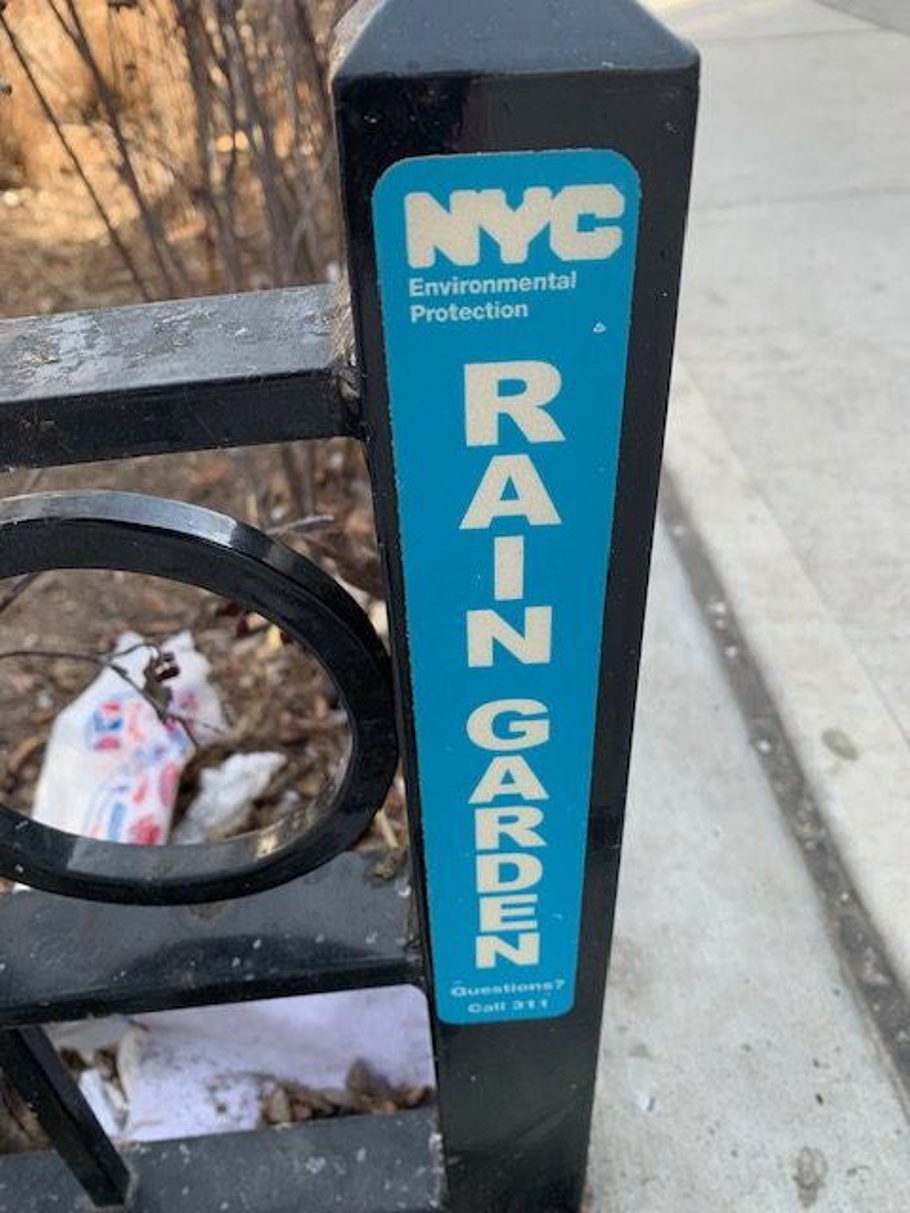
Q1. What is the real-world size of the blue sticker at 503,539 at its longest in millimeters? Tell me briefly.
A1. 280mm.

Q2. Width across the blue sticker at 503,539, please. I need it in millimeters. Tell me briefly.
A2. Roughly 67mm.

